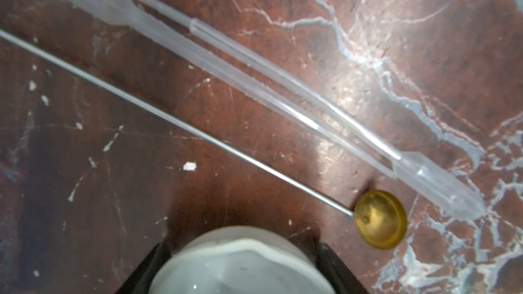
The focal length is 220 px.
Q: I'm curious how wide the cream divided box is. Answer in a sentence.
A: I can't answer that: there isn't a cream divided box in the photo.
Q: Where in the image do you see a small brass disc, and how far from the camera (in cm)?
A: 381,219, 8.2 centimeters
